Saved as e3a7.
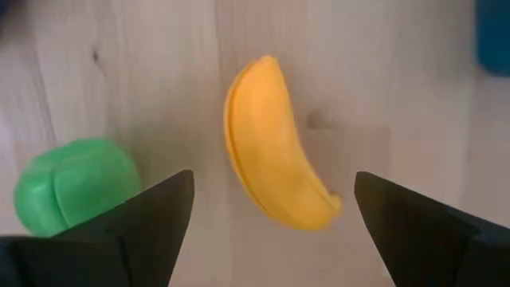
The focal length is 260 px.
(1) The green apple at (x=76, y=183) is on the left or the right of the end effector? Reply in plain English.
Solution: Relative to the gripper, the green apple at (x=76, y=183) is on the left.
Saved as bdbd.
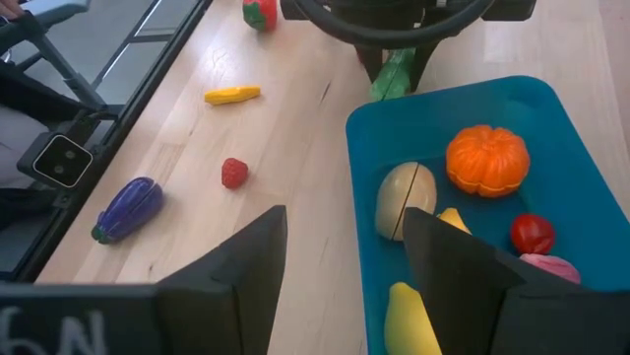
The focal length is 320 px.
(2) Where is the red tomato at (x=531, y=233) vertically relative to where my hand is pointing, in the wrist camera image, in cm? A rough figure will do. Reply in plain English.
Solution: For the arm to point straight at the red tomato at (x=531, y=233), its up/down shift in the gripper's own frame is 5cm down.
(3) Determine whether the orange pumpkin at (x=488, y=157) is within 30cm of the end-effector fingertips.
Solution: Yes
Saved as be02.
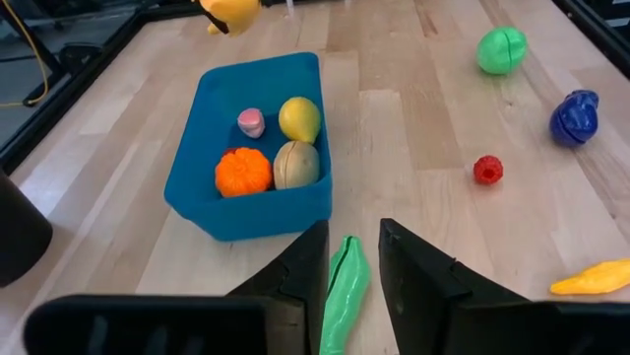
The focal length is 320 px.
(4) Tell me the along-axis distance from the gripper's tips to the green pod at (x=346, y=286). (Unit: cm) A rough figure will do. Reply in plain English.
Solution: Along the tool axis, the green pod at (x=346, y=286) sits beyond the tool tip by 7cm.
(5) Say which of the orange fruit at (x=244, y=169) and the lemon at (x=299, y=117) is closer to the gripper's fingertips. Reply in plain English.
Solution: Among the orange fruit at (x=244, y=169) and the lemon at (x=299, y=117), the end effector's fingertips are closer to the orange fruit.
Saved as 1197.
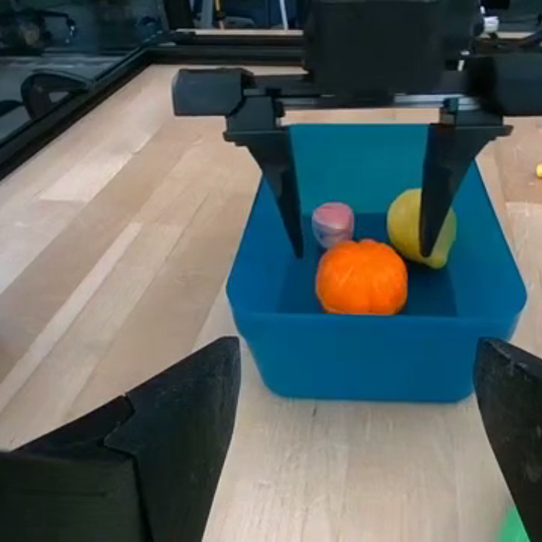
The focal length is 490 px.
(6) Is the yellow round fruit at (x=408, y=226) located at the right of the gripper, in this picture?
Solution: Yes
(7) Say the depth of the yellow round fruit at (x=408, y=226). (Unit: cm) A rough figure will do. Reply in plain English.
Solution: The range from the camera to the yellow round fruit at (x=408, y=226) is 30cm.
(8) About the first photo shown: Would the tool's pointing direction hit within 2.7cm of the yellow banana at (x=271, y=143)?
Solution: Yes
